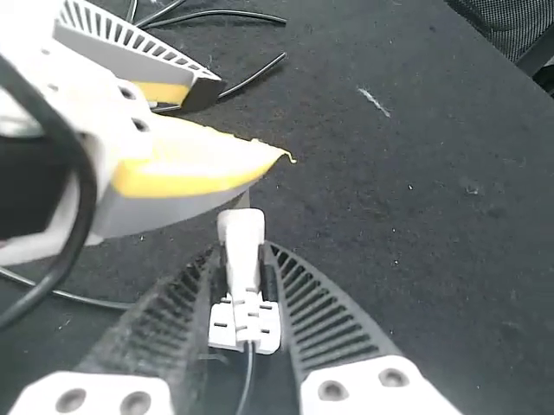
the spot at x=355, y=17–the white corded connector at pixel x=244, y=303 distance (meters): 0.338
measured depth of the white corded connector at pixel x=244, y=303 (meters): 0.107
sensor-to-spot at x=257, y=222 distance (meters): 0.121
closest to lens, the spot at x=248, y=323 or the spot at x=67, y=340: spot at x=248, y=323
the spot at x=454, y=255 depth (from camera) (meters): 0.266
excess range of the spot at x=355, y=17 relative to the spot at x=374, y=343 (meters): 0.284
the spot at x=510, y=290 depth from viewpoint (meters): 0.263
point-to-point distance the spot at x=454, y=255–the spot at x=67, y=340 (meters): 0.237
